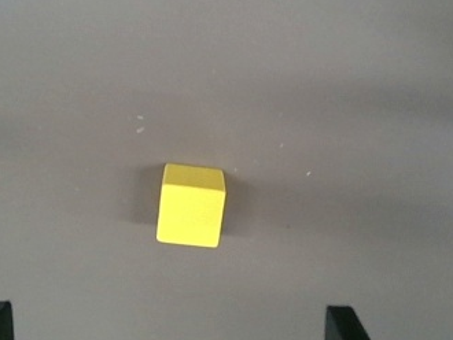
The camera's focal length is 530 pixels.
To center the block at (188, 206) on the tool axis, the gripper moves 0.3 cm left and 3.2 cm down.
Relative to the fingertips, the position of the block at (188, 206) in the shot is higher.
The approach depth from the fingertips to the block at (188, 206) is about 24.6 cm.
